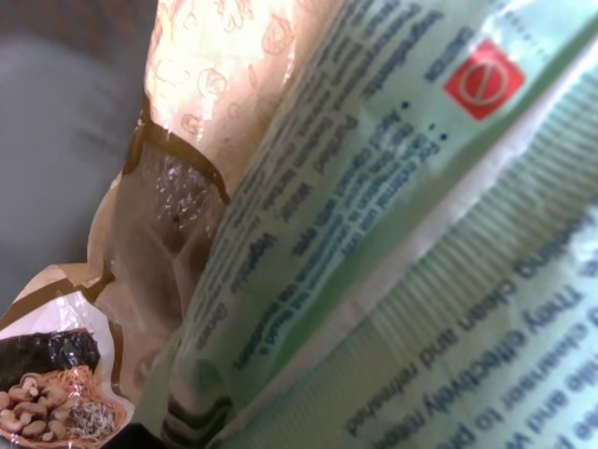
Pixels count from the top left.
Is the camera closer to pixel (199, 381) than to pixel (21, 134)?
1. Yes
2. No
1. Yes
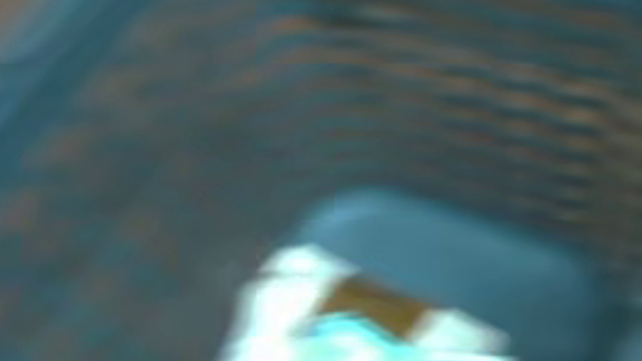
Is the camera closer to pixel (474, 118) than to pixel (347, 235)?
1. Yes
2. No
1. Yes
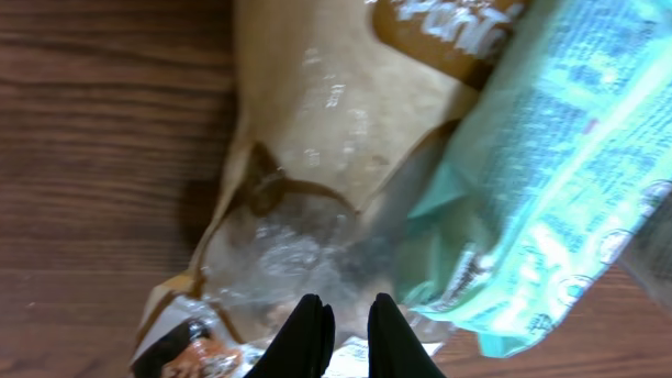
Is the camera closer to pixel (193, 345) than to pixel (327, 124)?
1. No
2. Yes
1. No
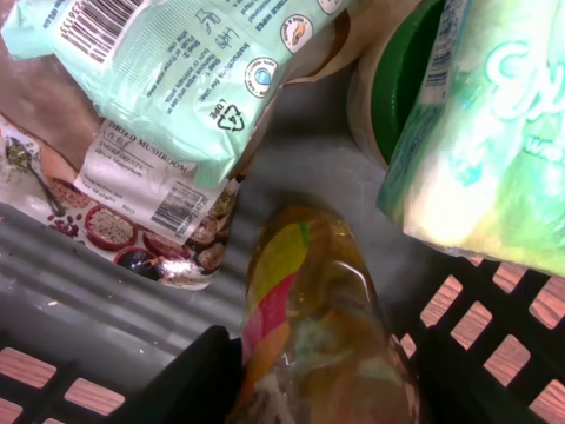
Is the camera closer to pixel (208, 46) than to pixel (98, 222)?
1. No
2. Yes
2. Yes
